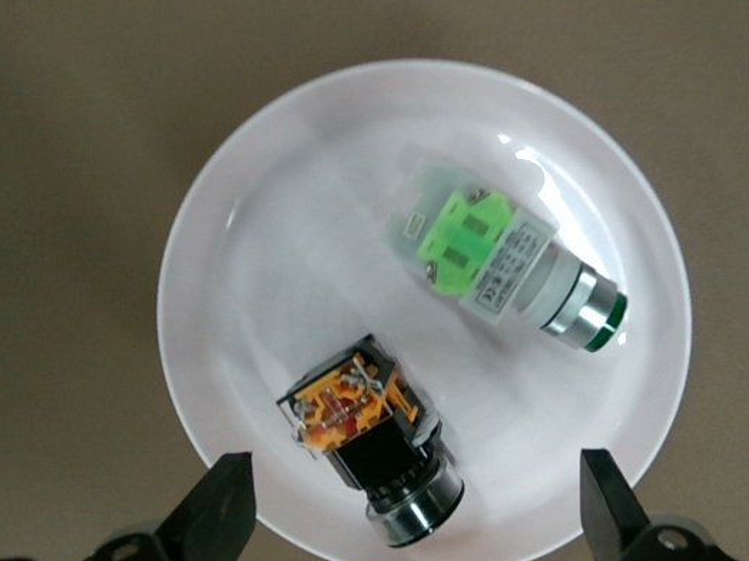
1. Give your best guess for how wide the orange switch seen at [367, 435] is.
40 millimeters
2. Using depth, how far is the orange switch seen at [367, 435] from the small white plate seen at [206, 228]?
91 millimeters
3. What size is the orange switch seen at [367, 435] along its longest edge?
68 millimeters
